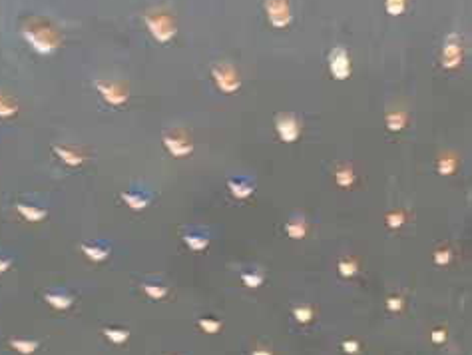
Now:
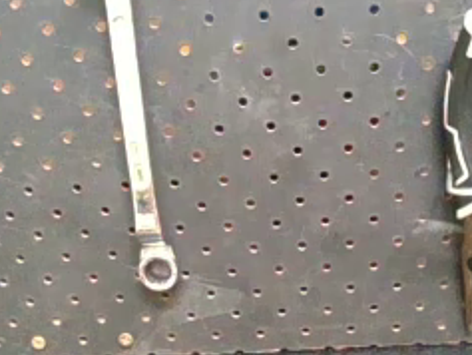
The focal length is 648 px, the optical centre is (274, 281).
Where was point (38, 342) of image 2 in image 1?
out of view
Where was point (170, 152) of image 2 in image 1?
out of view
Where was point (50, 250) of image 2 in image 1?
out of view
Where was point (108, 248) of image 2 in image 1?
out of view
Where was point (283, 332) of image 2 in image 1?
out of view
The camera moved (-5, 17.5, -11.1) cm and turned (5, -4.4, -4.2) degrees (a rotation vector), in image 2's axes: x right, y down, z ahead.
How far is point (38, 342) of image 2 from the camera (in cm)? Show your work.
In image 1: out of view, so can't triangulate
Depth: about 38.0 cm
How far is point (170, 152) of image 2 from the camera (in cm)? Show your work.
In image 1: out of view, so can't triangulate
Depth: about 32.9 cm
